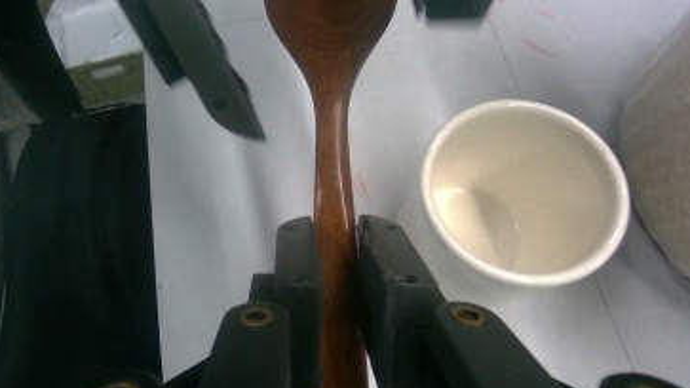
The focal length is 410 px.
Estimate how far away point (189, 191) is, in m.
0.21
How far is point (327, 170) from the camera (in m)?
0.11
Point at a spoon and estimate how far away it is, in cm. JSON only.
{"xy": [329, 31], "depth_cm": 10.7}
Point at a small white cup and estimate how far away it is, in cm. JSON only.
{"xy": [519, 200], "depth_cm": 17.7}
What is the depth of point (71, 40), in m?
0.84
